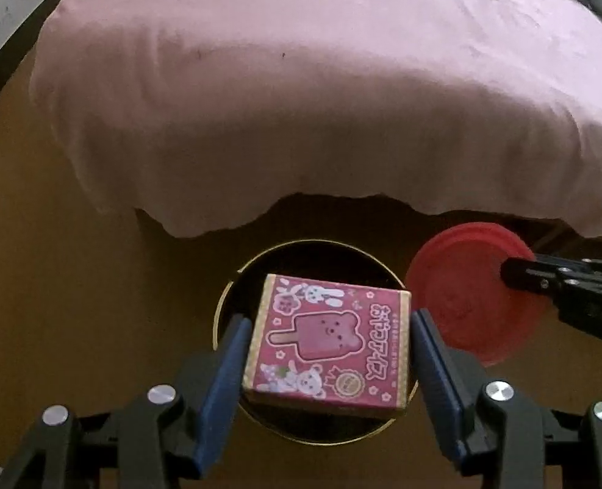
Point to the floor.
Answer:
(43, 295)

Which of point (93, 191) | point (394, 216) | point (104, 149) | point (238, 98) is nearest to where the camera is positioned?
point (238, 98)

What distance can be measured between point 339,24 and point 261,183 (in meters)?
0.209

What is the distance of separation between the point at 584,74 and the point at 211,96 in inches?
30.49

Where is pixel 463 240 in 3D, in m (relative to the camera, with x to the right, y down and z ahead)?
(0.096, -0.002, 0.208)

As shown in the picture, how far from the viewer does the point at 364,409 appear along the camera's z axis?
0.326ft

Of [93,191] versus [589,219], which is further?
[589,219]

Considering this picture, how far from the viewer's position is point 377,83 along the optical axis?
0.339m

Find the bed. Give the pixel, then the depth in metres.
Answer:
[329, 63], 0.335 metres

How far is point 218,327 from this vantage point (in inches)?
15.13

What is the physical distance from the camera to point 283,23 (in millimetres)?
360

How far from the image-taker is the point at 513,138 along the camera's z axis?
0.399 meters

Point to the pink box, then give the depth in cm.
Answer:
(329, 350), 10.9 cm

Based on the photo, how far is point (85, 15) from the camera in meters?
0.316

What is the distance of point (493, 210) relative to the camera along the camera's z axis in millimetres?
546

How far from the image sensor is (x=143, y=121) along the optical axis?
1.095 feet

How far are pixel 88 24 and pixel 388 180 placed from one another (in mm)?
412

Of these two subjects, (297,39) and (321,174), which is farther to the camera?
(321,174)

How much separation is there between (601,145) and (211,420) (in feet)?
2.041

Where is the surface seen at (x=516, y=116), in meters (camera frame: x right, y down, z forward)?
(0.256, -0.153, 0.375)

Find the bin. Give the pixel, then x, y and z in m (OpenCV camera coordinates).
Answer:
(232, 301), at (-0.077, 0.063, 0.408)
